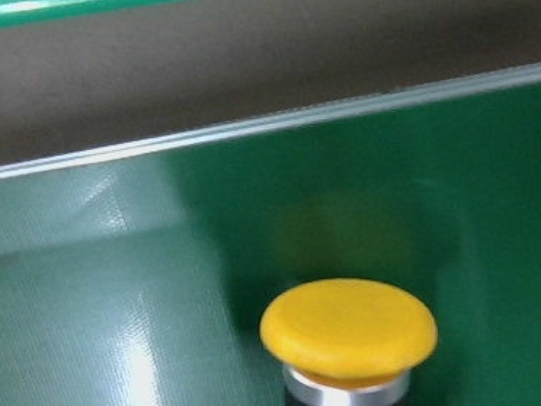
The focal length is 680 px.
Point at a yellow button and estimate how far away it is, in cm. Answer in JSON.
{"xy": [359, 331], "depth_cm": 15.0}
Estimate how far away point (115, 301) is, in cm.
17.1
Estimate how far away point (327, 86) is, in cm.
21.9
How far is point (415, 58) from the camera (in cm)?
21.5
